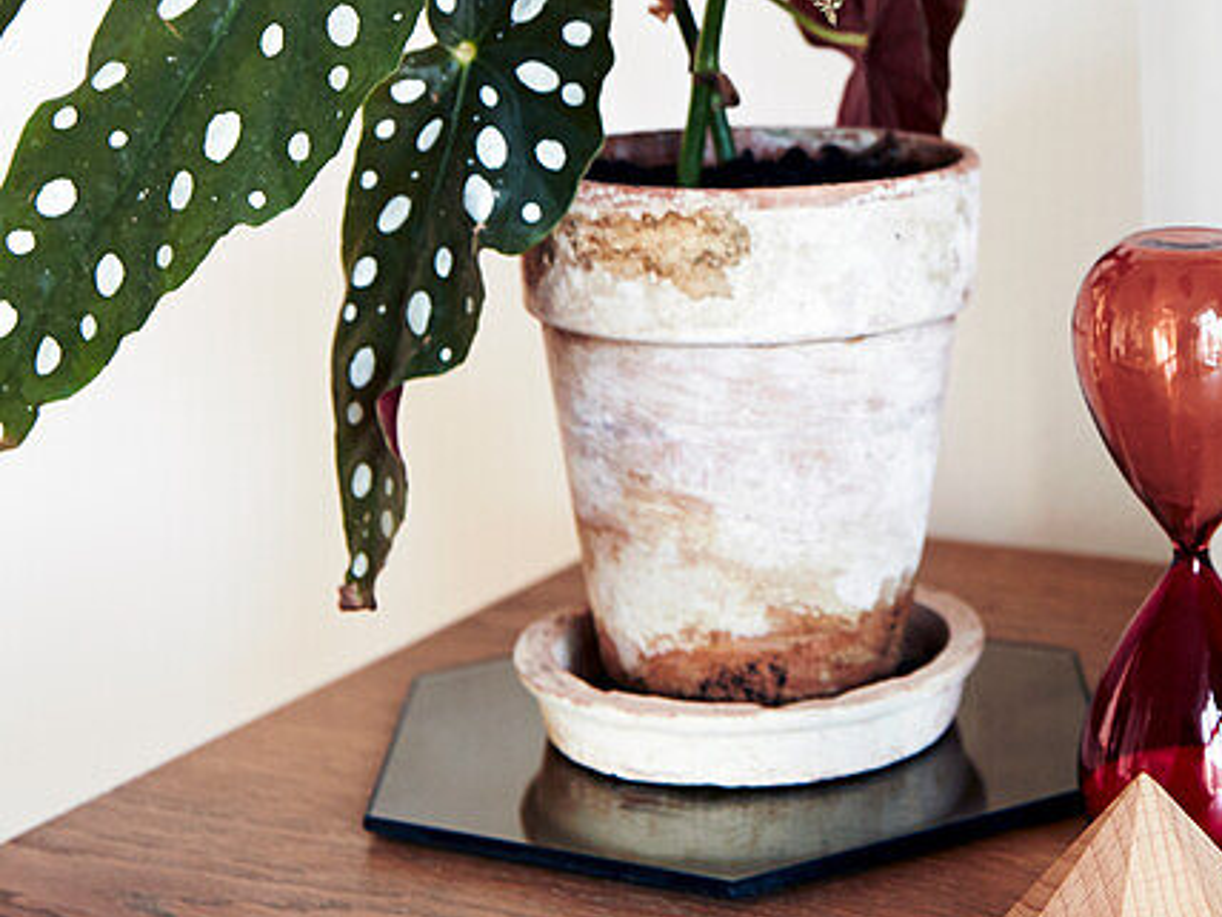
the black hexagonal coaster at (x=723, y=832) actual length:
16.7 centimetres
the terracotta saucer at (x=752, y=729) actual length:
10.2 centimetres
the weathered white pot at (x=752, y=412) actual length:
13.4 centimetres
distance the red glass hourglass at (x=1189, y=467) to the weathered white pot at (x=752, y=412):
10.5 centimetres
